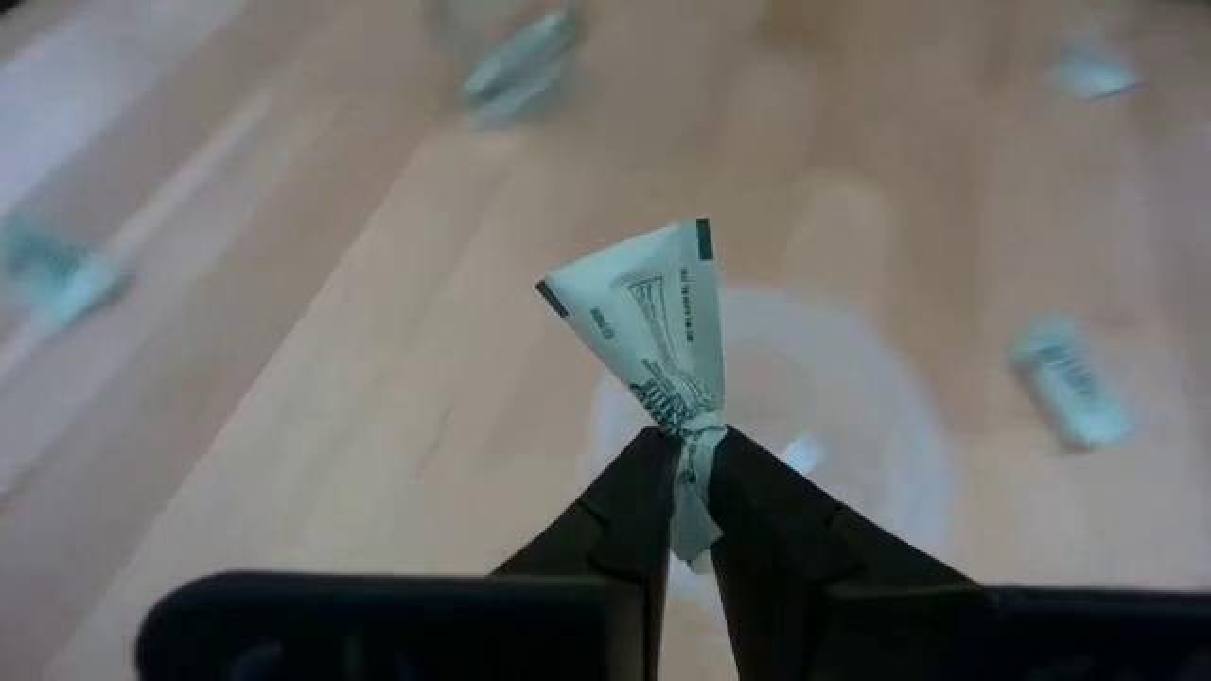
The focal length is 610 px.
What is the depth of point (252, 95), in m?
0.308
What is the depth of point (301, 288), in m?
0.254
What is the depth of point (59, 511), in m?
0.201
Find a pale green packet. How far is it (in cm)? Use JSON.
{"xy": [1087, 409], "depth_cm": 25.9}
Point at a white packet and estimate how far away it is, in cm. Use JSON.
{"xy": [632, 296], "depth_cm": 10.8}
